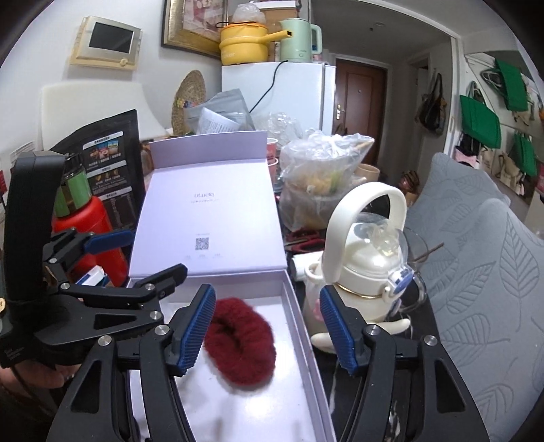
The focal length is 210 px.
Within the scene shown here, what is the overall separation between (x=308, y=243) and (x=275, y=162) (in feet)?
0.572

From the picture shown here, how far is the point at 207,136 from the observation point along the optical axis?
0.335m

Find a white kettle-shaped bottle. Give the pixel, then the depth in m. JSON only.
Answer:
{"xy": [366, 258], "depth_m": 0.152}

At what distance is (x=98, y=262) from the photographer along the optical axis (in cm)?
24.4

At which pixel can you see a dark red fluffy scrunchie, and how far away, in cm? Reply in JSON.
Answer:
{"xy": [240, 345], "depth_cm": 19.0}

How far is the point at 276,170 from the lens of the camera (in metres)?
0.402

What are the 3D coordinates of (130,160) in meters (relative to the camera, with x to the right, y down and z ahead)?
(-0.237, -0.123, 0.290)

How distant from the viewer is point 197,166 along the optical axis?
35.9 cm

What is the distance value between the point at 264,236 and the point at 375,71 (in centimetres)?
389.8

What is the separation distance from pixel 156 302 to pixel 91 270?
217 mm

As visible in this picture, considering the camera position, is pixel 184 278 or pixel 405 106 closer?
pixel 184 278

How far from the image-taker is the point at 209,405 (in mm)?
162

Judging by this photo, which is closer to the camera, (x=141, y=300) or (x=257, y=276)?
(x=141, y=300)

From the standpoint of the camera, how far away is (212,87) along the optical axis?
0.831 metres

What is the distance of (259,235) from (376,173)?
51.4 cm

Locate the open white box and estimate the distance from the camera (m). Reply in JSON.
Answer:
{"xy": [304, 343], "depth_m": 0.194}

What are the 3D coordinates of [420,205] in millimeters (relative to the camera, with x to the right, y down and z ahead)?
(596, -102, 654)

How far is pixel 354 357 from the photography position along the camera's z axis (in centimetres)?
6.9

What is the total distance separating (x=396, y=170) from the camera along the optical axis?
2.555 meters

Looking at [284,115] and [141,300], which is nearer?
[141,300]
